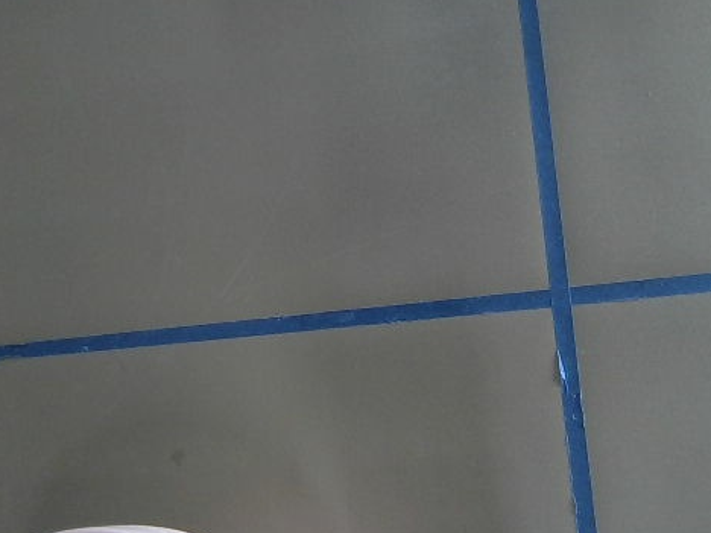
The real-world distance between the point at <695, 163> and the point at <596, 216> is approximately 5.8 cm.
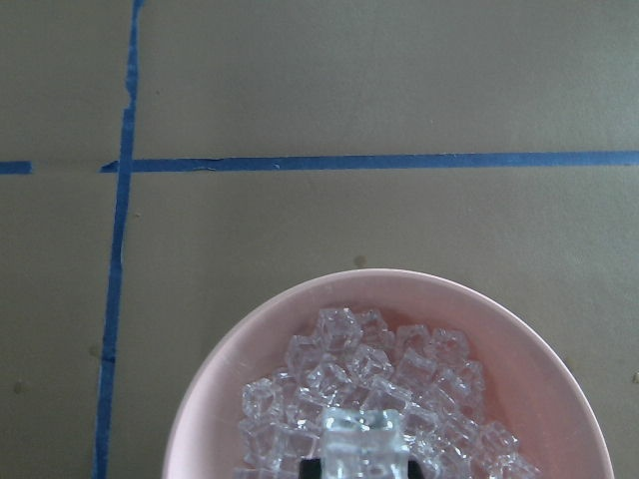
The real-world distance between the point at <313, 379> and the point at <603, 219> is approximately 23.1 cm.
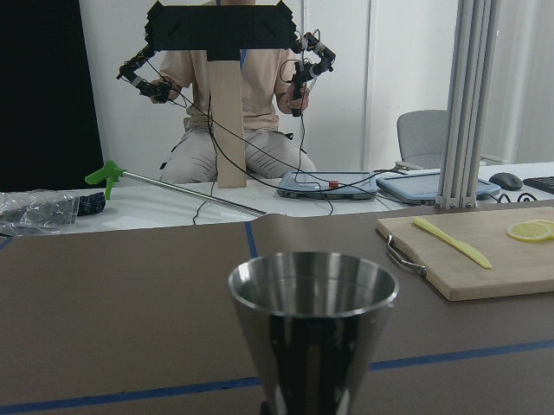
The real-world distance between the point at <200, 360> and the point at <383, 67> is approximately 257.5 cm.
